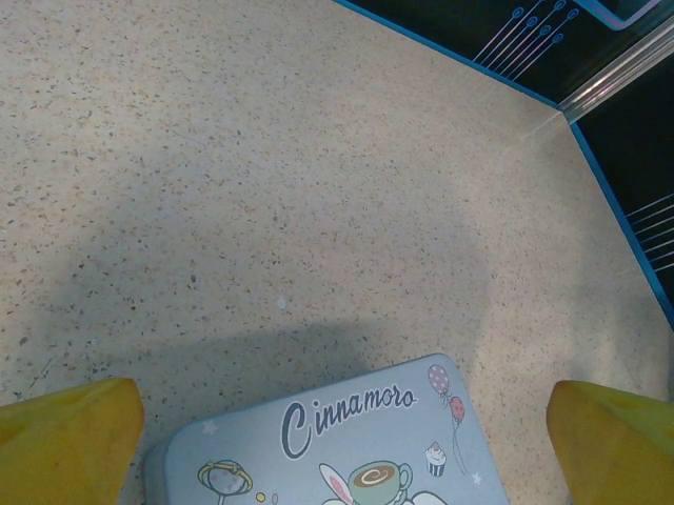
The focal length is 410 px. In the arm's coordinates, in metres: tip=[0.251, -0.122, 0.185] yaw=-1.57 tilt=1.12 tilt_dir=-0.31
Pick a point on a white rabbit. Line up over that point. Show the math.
White rabbit: pixel (333, 479)
Where the gripper would land: (214, 446)
Offset right in the image ≈ 0.055 m
Offset up in the image ≈ -0.009 m
Image right, in the arm's axes = (cos(yaw), sin(yaw)) = (cos(-1.57), sin(-1.57)) = (0.001, -1.000)
Image up, in the arm's axes = (-sin(yaw), cos(yaw)) = (1.000, 0.001)
Move = offset right × image right + offset up × image up = 0.055 × (0.001, -1.000) + (-0.009) × (1.000, 0.001) = (-0.009, -0.055) m
Goal = tip + move = (0.251, -0.122) + (-0.009, -0.055) = (0.242, -0.177) m
Length of the move = √((-0.009)² + (-0.055)²) = 0.056 m
Lined up before the move (within 0.02 m)? 0.056 ≥ 0.02, so no
